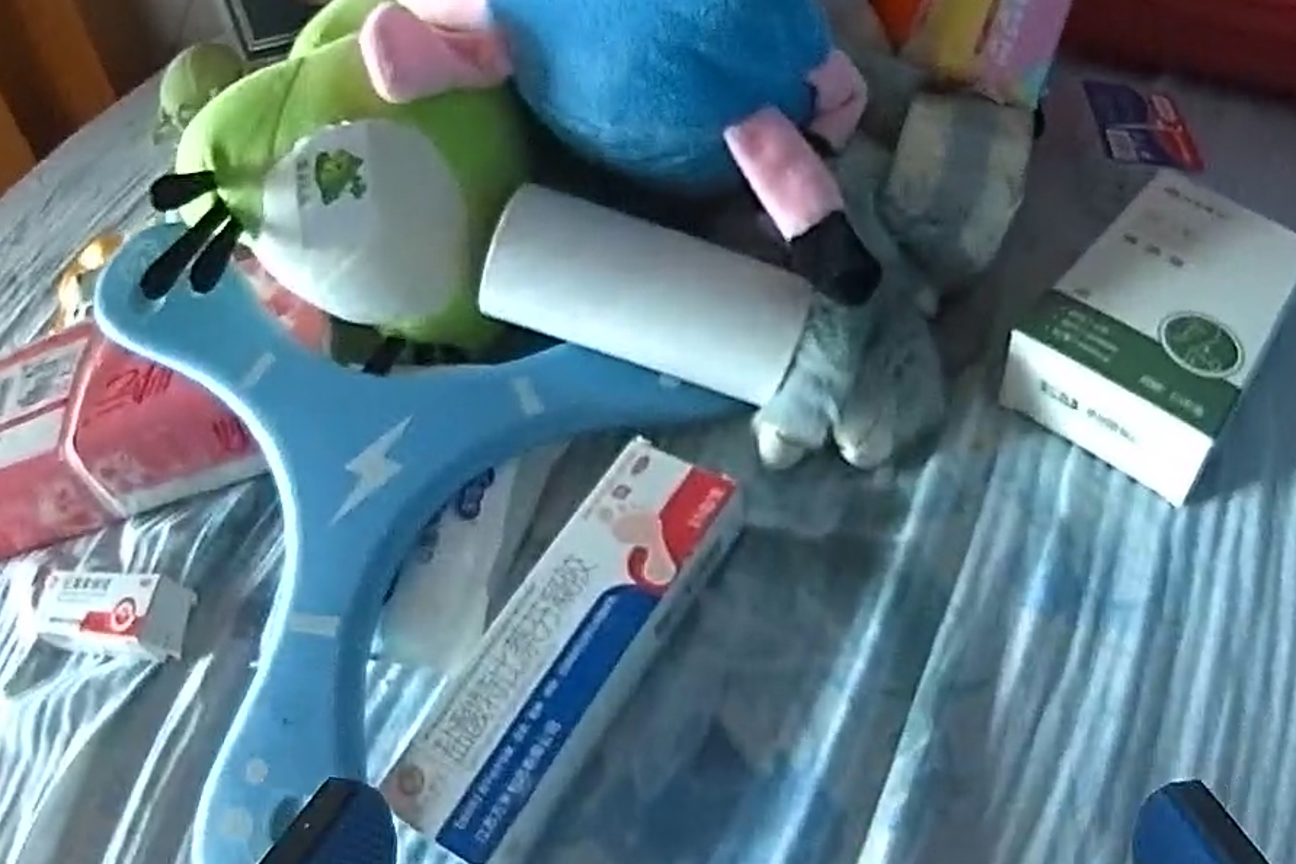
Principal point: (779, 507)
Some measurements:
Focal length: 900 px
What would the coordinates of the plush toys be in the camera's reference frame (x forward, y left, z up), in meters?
(0.230, 0.054, 0.151)
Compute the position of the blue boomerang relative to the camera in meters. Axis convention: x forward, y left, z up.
(0.251, 0.137, 0.006)
